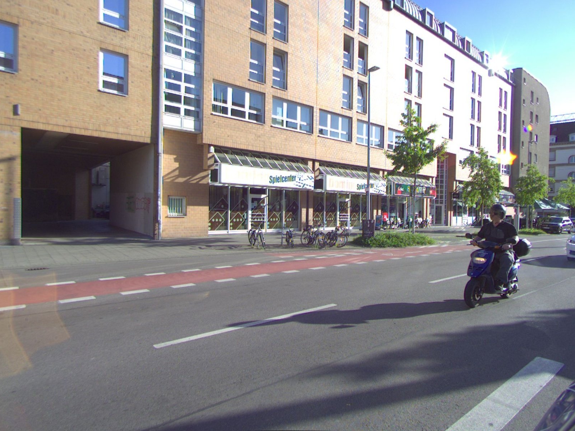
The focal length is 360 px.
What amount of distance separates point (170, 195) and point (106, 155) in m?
7.41

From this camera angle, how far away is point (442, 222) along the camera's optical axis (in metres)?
36.4

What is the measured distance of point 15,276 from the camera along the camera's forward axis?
27.4 feet

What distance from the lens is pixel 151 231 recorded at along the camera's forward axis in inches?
672

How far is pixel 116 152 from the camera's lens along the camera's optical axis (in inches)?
817

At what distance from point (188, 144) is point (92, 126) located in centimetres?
457

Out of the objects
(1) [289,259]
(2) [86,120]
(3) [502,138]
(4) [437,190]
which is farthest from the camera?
(3) [502,138]

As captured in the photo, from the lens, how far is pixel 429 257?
12.7 meters

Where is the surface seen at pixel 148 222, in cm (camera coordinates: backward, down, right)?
(-1733, 35, -671)

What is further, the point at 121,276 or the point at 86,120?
the point at 86,120

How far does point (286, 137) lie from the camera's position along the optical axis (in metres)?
21.6

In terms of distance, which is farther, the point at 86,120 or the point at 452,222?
the point at 452,222

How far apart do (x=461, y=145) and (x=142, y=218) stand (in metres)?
32.2

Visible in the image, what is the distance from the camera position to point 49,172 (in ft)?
91.3

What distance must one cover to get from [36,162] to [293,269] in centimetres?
2582

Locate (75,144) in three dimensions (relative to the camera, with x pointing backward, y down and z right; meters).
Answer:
(-18.18, -3.47, -10.75)

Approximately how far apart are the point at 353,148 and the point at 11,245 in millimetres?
20115

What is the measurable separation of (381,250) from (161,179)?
35.3 feet

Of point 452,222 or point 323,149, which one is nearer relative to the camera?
point 323,149

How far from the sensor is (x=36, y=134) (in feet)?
51.2

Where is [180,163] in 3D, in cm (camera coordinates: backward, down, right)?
(-1812, -255, -540)

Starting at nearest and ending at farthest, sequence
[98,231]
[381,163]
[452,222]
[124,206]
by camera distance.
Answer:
[98,231], [124,206], [381,163], [452,222]

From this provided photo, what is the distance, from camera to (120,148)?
1932 cm
